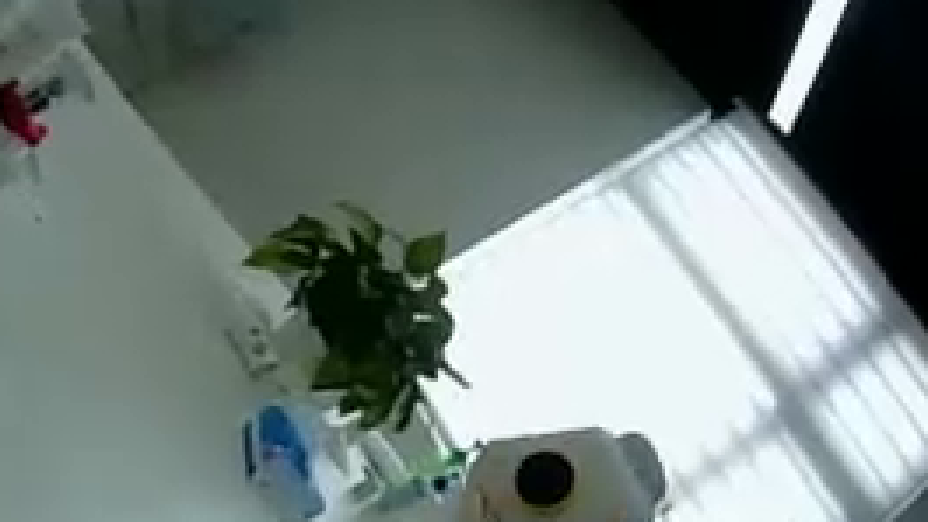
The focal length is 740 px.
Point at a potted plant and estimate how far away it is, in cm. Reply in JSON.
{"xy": [362, 285], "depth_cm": 108.7}
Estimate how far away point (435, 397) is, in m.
2.525
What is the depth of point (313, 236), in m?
1.220
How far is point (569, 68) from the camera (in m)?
3.007
